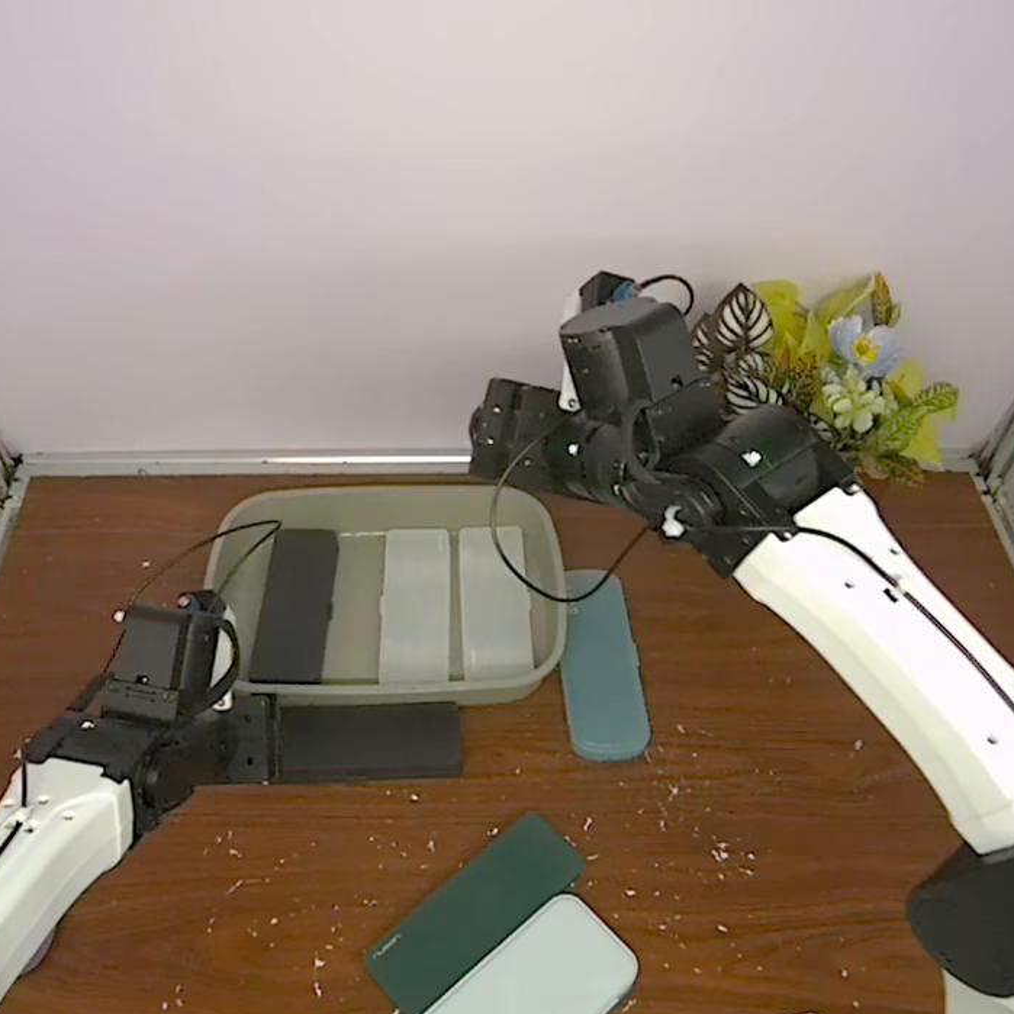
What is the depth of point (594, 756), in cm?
98.5
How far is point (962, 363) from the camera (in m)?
1.12
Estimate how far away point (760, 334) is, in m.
0.97
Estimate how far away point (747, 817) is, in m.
0.95
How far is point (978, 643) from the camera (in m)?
0.51
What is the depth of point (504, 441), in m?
0.70
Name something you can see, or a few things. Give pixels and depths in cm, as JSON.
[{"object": "dark grey flat pencil case", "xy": [412, 737], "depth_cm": 99.0}, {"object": "teal blue pencil case", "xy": [602, 665], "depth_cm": 104.4}, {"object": "dark green pencil case", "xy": [507, 887], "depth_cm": 89.8}]
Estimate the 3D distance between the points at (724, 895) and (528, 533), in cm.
41.5
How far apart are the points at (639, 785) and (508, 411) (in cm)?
43.8
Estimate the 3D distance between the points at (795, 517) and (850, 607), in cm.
5.1
